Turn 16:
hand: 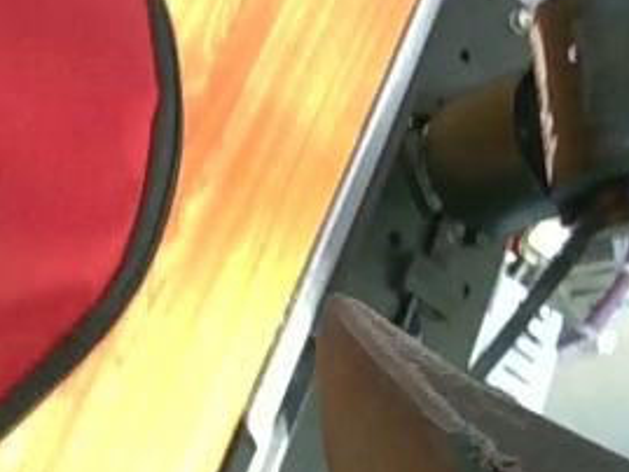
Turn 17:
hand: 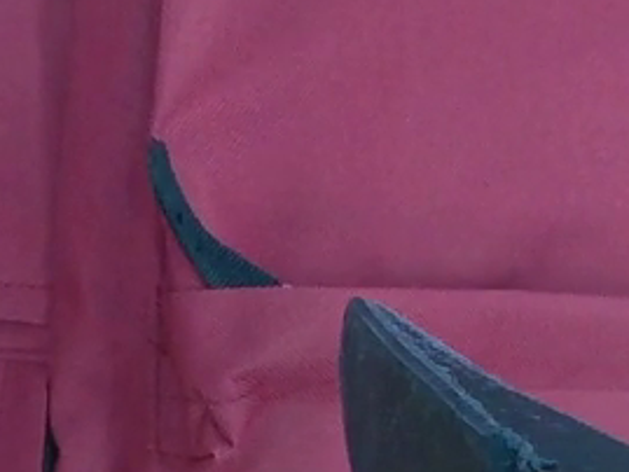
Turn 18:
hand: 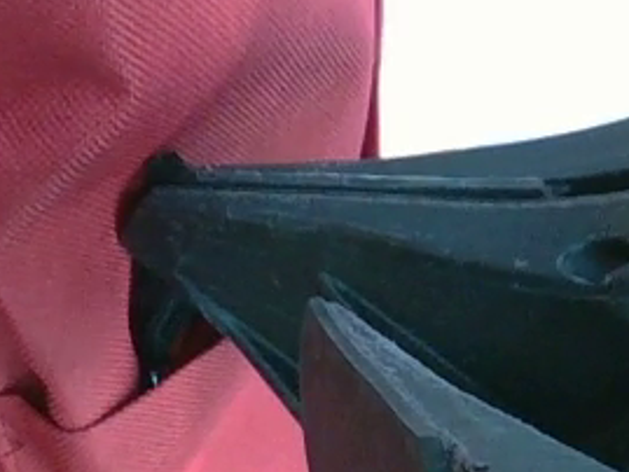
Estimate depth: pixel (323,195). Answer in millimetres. around 165 mm
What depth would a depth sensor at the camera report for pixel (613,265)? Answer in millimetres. around 142 mm
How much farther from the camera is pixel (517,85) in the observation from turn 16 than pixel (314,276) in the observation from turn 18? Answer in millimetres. 243 mm
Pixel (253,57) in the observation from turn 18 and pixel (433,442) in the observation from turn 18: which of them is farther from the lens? pixel (253,57) in the observation from turn 18
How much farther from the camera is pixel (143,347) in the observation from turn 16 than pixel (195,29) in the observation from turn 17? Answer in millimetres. 135 mm
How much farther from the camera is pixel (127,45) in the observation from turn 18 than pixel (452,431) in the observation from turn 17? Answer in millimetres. 40 mm
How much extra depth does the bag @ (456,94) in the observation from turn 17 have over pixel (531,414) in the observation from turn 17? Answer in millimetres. around 171 mm
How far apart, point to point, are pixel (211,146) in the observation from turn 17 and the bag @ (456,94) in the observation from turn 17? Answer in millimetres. around 76 mm
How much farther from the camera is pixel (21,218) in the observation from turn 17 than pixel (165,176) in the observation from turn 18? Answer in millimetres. 94 mm
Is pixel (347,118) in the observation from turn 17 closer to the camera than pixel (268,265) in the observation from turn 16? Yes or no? yes
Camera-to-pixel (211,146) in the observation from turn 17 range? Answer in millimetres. around 235 mm
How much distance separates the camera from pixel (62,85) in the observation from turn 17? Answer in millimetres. around 272 mm
